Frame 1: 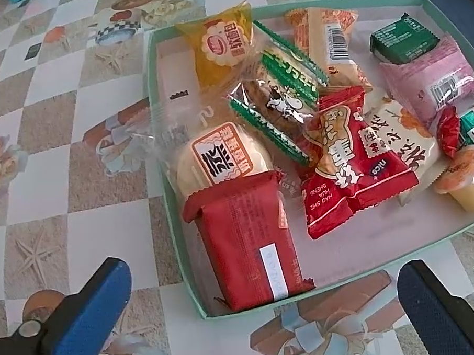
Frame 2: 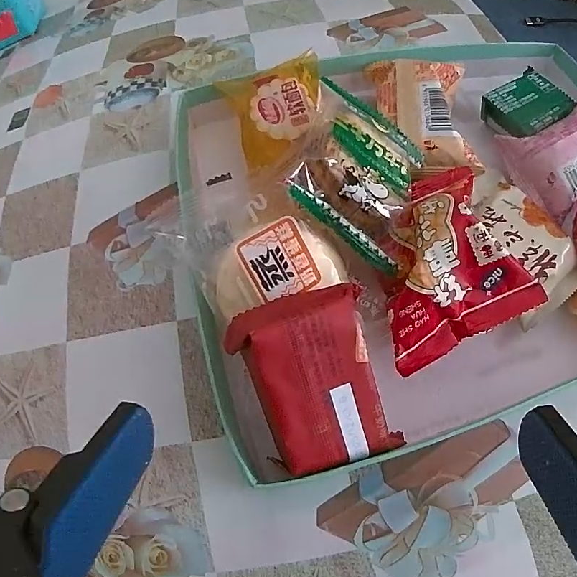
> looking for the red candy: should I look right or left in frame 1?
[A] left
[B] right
B
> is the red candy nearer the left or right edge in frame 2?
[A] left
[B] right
B
